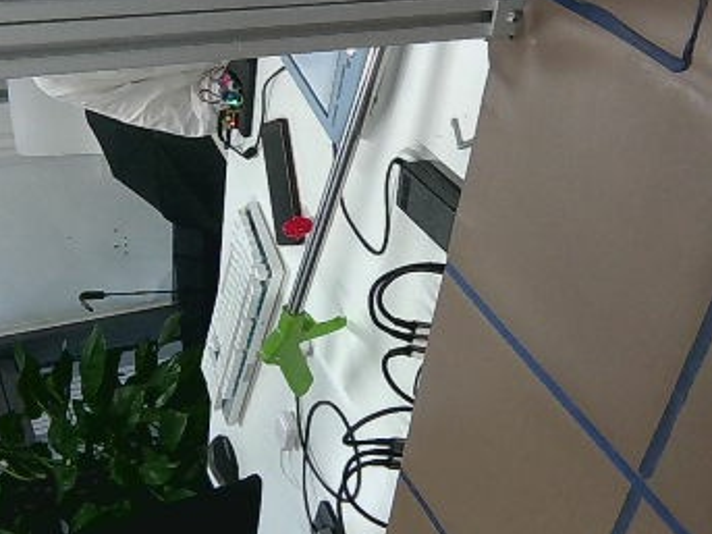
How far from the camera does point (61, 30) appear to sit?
0.491m

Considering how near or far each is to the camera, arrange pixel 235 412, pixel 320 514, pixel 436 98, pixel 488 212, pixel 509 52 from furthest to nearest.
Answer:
pixel 235 412 → pixel 320 514 → pixel 436 98 → pixel 488 212 → pixel 509 52

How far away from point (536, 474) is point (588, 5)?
335mm

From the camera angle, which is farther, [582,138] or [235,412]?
[235,412]

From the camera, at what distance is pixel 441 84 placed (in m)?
0.869

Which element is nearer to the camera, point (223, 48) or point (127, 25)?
point (127, 25)

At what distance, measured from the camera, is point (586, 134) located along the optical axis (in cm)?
59.6

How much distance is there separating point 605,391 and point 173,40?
345mm

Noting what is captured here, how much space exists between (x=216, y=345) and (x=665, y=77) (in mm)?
1149

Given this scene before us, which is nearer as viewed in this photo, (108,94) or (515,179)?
(515,179)

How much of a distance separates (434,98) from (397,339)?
0.893 feet

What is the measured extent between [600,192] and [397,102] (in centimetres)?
38.2

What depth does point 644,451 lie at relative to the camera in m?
0.601

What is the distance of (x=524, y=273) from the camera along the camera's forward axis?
68.0 centimetres

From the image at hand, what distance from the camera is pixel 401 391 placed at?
36.99 inches

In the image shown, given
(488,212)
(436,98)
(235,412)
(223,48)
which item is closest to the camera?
(223,48)

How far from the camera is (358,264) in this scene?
1087 mm

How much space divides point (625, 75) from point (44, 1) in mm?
322

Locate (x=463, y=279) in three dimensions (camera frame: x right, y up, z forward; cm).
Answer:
(8.4, -1.0, 75.6)

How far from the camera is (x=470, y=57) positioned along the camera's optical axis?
2.696 ft

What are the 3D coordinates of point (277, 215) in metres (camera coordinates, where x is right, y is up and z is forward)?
(-0.103, 0.068, 1.254)

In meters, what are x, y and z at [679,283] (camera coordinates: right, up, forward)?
(0.182, -0.009, 0.551)

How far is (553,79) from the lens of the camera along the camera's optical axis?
61.4 cm
